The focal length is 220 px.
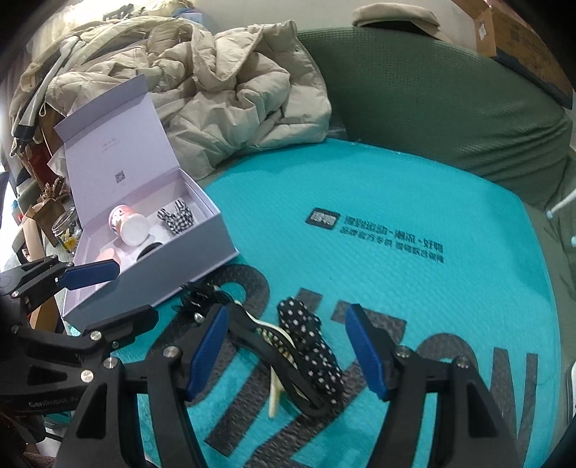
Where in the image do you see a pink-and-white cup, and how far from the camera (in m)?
(130, 225), 0.265 m

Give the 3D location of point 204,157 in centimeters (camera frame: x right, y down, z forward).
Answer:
(-17.1, -19.3, 41.3)

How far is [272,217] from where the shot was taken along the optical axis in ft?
0.992

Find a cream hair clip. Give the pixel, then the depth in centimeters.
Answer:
[275,392], 14.0 centimeters

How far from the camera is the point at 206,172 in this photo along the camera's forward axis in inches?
17.22

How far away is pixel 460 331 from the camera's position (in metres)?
0.157

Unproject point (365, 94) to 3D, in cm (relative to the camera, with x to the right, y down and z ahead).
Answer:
(18.8, -36.7, 40.5)

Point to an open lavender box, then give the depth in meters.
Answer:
[202,252], 0.218 meters

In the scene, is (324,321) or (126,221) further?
(126,221)

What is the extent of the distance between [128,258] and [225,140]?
0.296 meters

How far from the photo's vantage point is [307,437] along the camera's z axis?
0.122 metres

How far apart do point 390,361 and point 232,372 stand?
14.4cm

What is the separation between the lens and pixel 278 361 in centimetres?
13.4

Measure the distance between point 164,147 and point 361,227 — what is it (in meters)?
0.365

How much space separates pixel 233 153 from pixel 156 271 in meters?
0.355

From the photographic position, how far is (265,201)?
1.086ft

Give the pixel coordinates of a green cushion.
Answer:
[450,90]

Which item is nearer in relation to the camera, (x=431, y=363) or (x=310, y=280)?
(x=431, y=363)

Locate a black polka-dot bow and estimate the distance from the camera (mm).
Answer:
(313, 346), 155 mm

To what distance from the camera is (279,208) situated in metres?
0.314

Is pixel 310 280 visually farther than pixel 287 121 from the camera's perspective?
No

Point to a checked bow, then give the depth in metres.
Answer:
[176,218], 0.263 metres

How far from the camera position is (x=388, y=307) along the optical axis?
0.627ft
